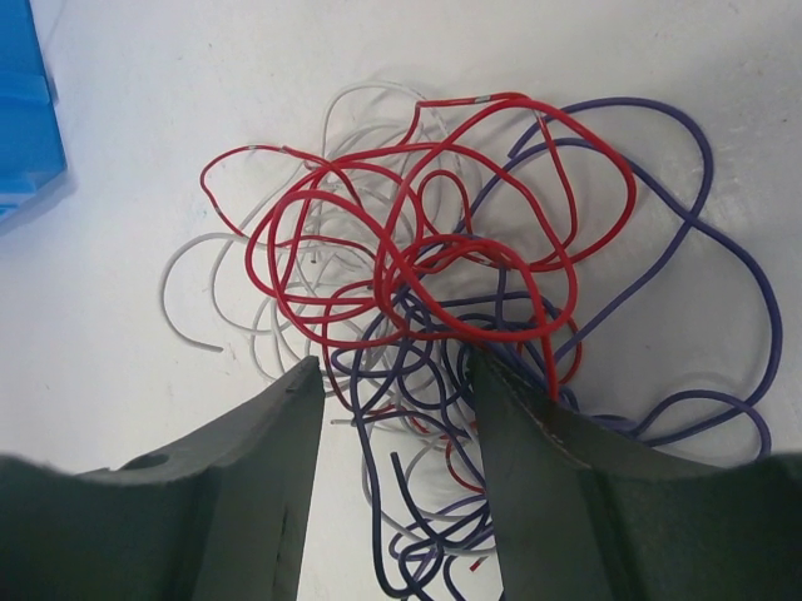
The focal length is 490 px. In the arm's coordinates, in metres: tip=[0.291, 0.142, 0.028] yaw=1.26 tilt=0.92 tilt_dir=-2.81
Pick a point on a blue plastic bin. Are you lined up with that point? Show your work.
Blue plastic bin: at (31, 150)
Where the gripper would land, going straight down: (400, 363)
Offset right in the image ≈ -0.273 m
Offset up in the image ≈ 0.082 m
Image right, in the arm's axes = (cos(yaw), sin(yaw)) = (cos(1.26), sin(1.26)) = (0.306, 0.952)
Image up, in the arm's axes = (-sin(yaw), cos(yaw)) = (-0.952, 0.306)
Move = offset right × image right + offset up × image up = -0.273 × (0.306, 0.952) + 0.082 × (-0.952, 0.306) = (-0.162, -0.235) m
New position = tip + move = (0.291, 0.142) + (-0.162, -0.235) = (0.129, -0.093) m
Length of the move = √((-0.162)² + (-0.235)²) = 0.285 m
Lined up (within 0.02 m)? 0.285 ≥ 0.02, so no
